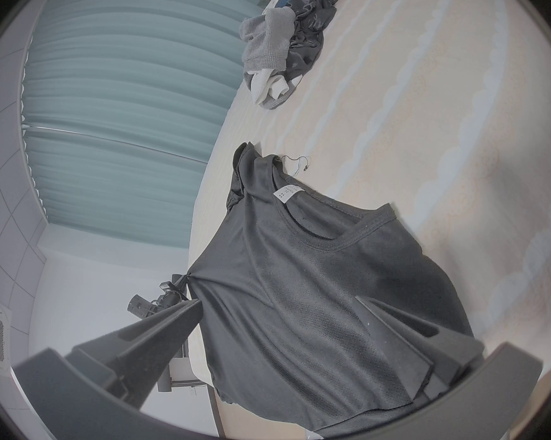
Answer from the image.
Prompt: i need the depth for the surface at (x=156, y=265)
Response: 83.8 inches.

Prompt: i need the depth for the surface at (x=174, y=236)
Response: 90.0 inches.

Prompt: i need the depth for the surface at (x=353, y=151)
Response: 5.6 inches.

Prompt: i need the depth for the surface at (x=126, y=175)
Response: 54.7 inches.

